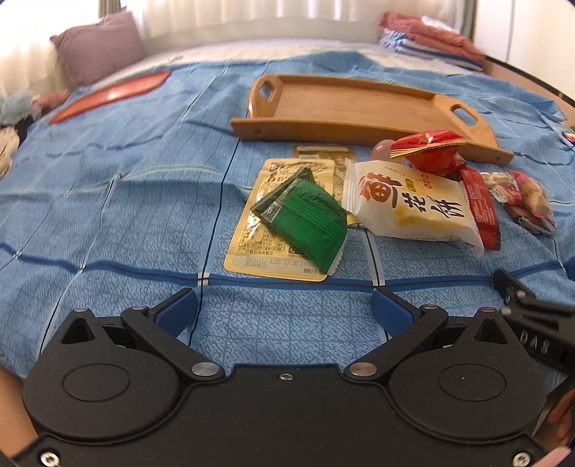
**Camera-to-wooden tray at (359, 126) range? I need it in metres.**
Maybe 0.269 metres.

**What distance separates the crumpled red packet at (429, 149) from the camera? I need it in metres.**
Somewhere near 0.186 metres.

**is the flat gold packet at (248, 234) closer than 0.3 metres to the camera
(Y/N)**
Y

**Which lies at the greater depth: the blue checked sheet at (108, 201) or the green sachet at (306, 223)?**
The blue checked sheet is further away.

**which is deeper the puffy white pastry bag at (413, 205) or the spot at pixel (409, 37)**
That's the spot at pixel (409, 37).

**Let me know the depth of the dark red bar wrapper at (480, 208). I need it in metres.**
It's 0.184 metres away.

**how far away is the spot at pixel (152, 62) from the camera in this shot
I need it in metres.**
1.007 metres, roughly.

